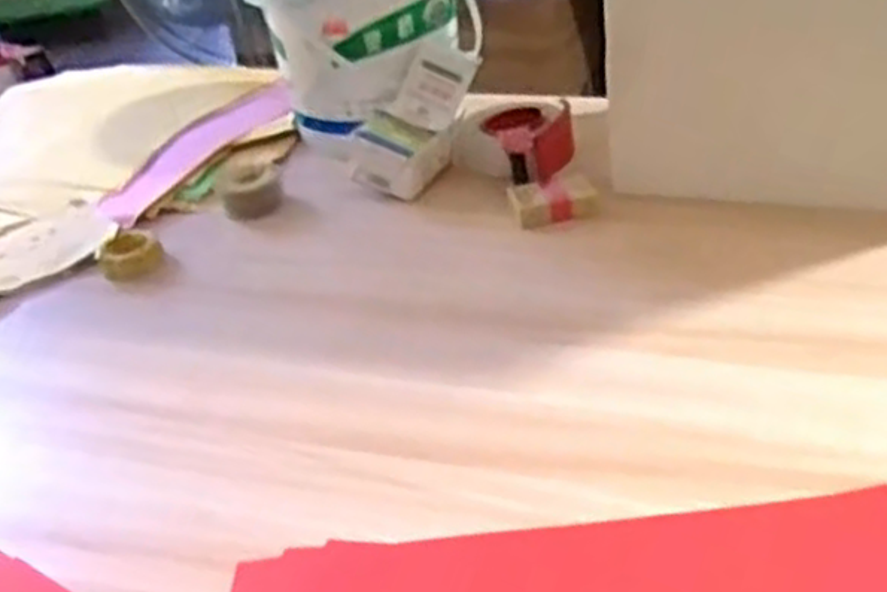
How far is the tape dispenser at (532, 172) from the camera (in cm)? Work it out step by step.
Opposite edges: (522, 105), (559, 223)
True size ≈ 13.9 cm
Apparent size = √((559 - 522)² + (223 - 105)²) = 124 px
Focal length ≈ 1030 px
Distance = focal length × true size / apparent size = 1030 × 13.9 / 124 = 115.5 cm
